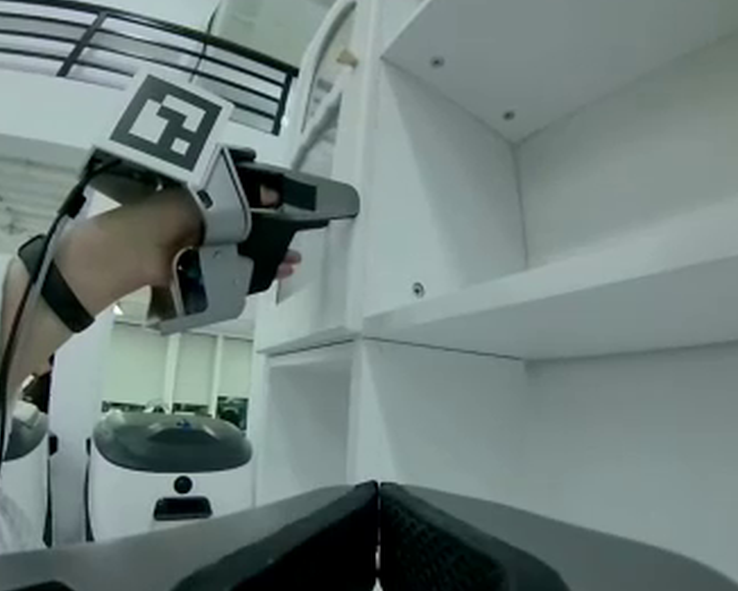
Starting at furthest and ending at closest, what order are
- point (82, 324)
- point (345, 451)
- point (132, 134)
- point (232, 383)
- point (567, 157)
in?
point (232, 383) > point (345, 451) > point (567, 157) > point (82, 324) > point (132, 134)

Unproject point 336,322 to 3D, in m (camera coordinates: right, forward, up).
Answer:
(-0.027, 0.276, -0.022)

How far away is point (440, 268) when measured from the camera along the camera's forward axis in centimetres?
32.1

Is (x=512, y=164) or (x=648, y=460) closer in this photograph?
(x=648, y=460)

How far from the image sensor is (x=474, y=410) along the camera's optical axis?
0.309 metres

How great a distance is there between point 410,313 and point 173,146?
0.572 feet

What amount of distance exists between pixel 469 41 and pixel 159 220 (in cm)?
34.6

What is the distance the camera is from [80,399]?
1.291 m

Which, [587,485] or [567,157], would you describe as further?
[567,157]

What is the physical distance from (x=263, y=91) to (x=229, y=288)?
2.723 m

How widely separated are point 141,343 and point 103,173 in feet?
20.660

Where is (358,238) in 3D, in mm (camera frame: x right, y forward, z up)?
(-9, 281, 47)

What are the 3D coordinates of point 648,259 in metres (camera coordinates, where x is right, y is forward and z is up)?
(0.100, 0.102, 0.015)

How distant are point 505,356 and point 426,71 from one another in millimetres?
335

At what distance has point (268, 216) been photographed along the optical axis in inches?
9.43

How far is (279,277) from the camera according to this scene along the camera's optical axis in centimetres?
30.8

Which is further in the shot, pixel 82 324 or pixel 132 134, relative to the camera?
pixel 82 324

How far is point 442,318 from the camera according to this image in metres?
0.191

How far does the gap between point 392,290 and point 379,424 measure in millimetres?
109

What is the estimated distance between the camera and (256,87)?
7.689 feet

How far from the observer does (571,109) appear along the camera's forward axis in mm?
376

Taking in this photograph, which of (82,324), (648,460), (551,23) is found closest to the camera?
(82,324)

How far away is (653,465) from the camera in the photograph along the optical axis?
23.4 centimetres
